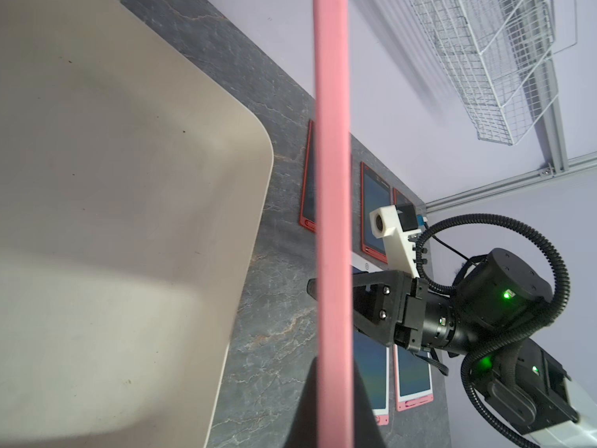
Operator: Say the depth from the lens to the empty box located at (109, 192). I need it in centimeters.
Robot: Estimated at 28.5 cm.
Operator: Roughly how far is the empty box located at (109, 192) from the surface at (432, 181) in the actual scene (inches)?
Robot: Somewhere around 33.4 in.
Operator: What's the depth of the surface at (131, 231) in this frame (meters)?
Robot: About 0.290 m from the camera.
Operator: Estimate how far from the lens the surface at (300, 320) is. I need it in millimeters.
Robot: I'd estimate 417 mm.
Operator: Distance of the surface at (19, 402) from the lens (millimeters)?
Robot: 219 mm.
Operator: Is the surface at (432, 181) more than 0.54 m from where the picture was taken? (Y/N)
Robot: Y
